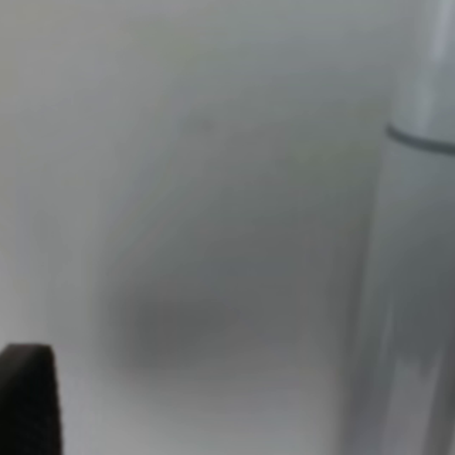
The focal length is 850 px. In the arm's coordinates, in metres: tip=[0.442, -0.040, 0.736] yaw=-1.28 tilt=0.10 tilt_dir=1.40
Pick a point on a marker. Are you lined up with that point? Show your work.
Marker: at (444, 250)
Where the gripper would land: (325, 332)
Offset right in the image ≈ 0.017 m
Offset up in the image ≈ 0.018 m
Image right, in the arm's axes = (cos(yaw), sin(yaw)) = (cos(-1.28), sin(-1.28)) = (0.287, -0.958)
Image up, in the arm's axes = (-sin(yaw), cos(yaw)) = (0.958, 0.287)
Move = offset right · image right + offset up · image up = 0.017 · (0.287, -0.958) + 0.018 · (0.958, 0.287) = (0.022, -0.011) m
New position = tip + move = (0.442, -0.040) + (0.022, -0.011) = (0.464, -0.051) m
Length of the move = √(0.022² + (-0.011)²) = 0.025 m
Lined up (within 0.02 m)? 0.025 ≥ 0.02, so no
